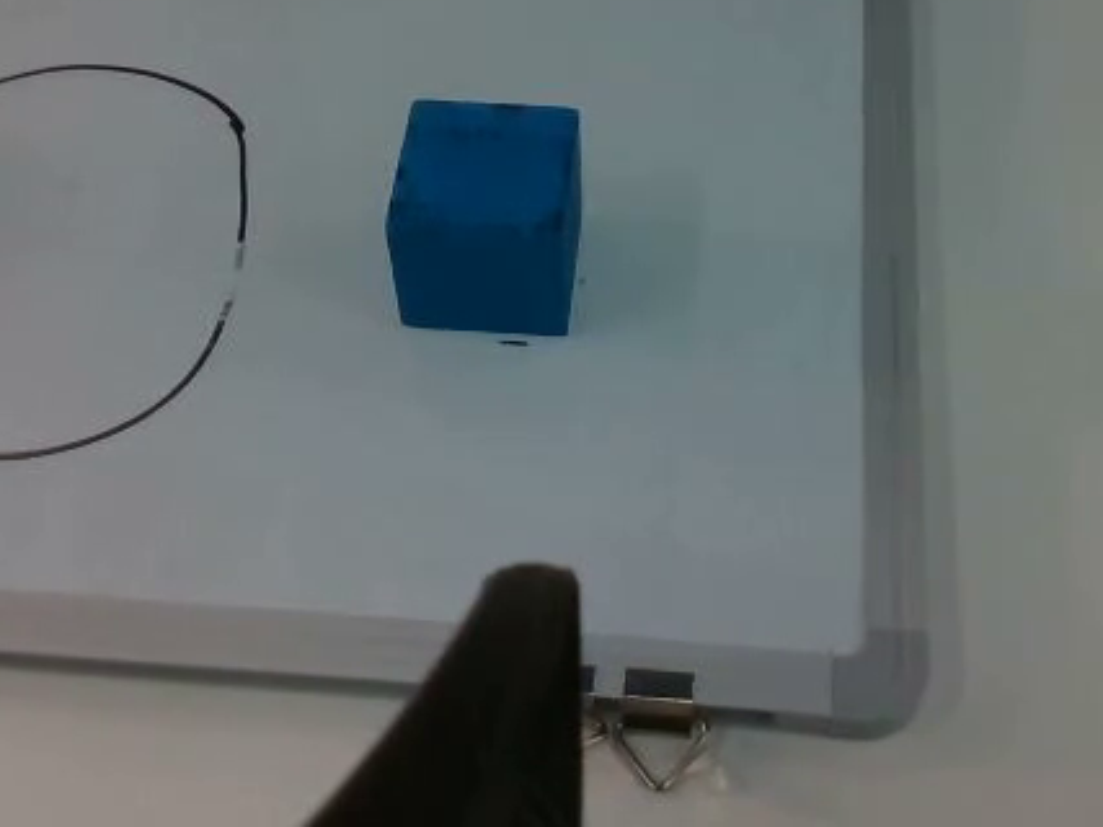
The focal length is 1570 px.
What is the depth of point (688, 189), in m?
0.503
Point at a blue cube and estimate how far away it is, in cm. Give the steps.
Location: (489, 215)
Edge pixels: (477, 330), (489, 103)
Span in pixels = sqrt((489 - 477)**2 + (330 - 103)**2) = 227 px
Actual span ~ 6.7 cm
Depth = focal length * actual span / span in pixels = 1570 * 6.7 / 227 = 46.3 cm
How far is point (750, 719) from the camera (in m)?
0.395
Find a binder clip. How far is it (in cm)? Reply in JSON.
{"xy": [657, 727], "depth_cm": 39.4}
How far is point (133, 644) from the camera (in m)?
0.408
